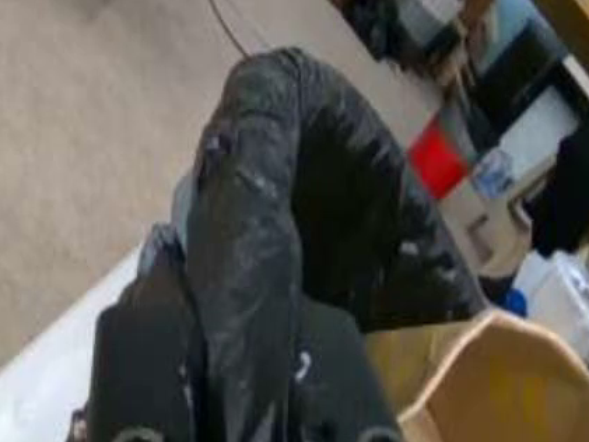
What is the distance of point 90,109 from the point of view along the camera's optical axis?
1.167 meters

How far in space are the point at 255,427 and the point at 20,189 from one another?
2.955 ft

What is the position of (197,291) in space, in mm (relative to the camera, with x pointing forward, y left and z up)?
(102, 15, -8)

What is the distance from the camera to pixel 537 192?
267.7cm

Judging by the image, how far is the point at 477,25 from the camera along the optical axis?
424.7 cm

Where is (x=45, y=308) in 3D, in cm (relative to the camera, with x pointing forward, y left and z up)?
(82.2, 31.5, -8.2)

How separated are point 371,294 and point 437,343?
0.026 metres

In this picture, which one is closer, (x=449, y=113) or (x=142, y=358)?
(x=142, y=358)

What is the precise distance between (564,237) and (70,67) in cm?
169.8

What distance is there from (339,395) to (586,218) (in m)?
2.400

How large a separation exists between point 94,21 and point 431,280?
4.123ft

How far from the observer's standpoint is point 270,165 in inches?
4.92

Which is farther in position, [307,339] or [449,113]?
[449,113]

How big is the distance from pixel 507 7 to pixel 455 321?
14.143 feet

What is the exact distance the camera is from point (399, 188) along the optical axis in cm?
22.8

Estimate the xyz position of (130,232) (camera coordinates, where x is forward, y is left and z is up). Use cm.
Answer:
(106.6, 26.1, -1.3)

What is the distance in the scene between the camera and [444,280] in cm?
24.5

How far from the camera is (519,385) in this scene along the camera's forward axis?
255 mm

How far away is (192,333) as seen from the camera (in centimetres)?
9.7

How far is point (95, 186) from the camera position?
3.469 ft

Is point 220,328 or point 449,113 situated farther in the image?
point 449,113
